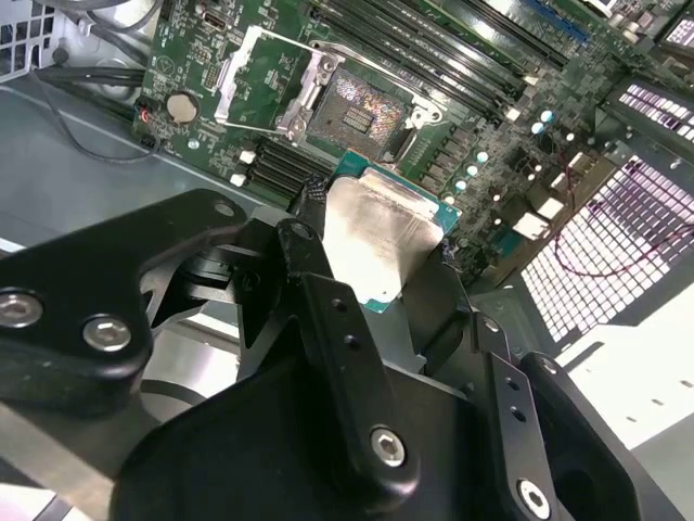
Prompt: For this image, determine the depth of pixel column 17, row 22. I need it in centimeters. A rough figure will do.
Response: 25

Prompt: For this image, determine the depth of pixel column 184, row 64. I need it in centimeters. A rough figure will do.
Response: 29

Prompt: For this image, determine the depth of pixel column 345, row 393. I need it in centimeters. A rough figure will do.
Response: 7

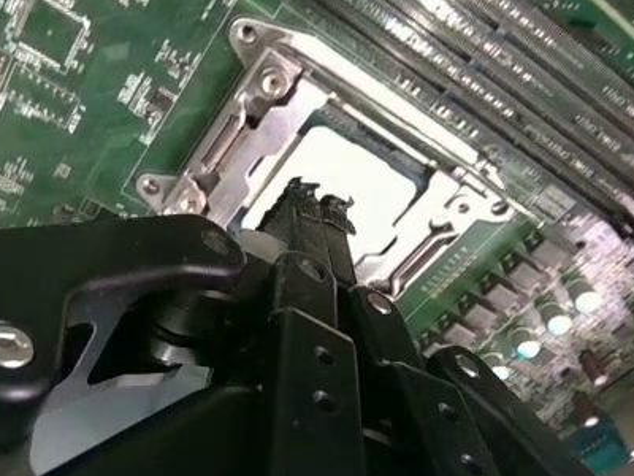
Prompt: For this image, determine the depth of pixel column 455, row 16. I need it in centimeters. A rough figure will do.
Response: 17

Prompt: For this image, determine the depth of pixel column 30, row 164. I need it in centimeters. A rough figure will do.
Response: 19

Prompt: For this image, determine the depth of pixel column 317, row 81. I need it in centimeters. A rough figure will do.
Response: 17

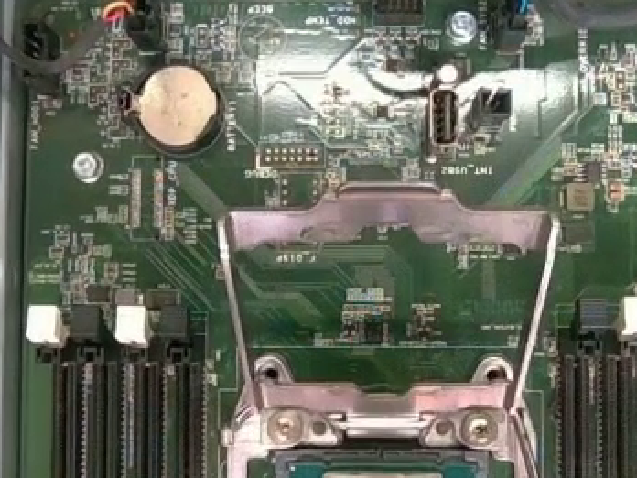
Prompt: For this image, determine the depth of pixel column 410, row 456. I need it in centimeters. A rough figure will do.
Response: 17

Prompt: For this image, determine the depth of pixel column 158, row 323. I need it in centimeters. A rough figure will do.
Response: 17

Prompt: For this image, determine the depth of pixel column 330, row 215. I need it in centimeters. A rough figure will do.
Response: 17

